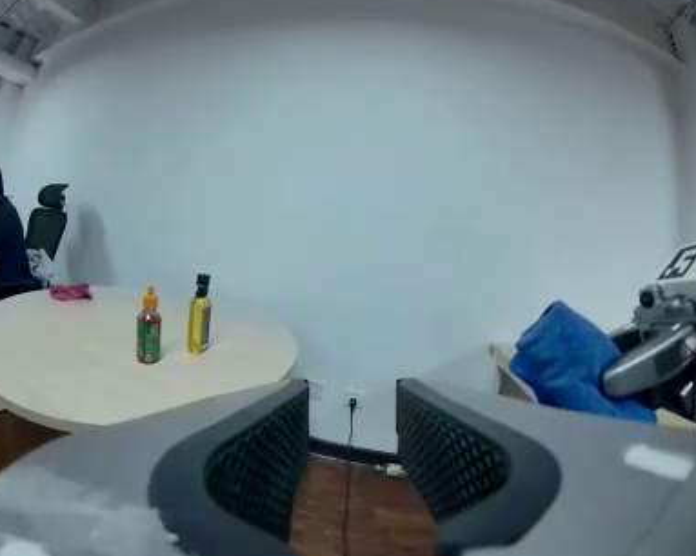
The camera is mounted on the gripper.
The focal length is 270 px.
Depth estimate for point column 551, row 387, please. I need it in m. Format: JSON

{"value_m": 0.211}

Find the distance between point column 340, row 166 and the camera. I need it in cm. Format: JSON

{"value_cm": 116.1}

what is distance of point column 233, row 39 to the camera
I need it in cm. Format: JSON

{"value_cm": 112.7}

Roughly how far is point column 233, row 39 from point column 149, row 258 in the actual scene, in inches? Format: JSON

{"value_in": 53.2}

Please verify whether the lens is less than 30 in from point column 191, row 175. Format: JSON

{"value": false}

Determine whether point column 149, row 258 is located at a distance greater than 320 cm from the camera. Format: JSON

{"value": false}

